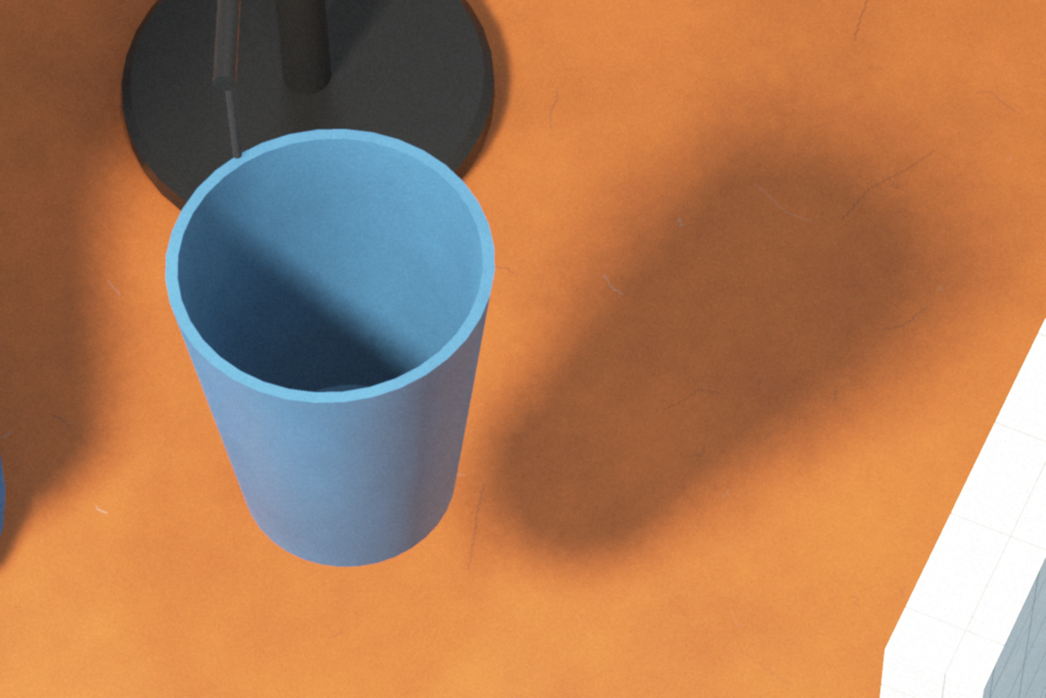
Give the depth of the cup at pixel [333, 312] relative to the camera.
Roughly 1.18 m.
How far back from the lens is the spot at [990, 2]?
Roughly 1.43 m from the viewpoint.
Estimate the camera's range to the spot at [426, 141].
About 1.38 m.
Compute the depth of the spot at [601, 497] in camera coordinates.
Estimated at 1.33 m.
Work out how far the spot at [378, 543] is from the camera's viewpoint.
Approximately 1.16 m.
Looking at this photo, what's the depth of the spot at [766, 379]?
The camera is 1.35 m from the spot at [766, 379].
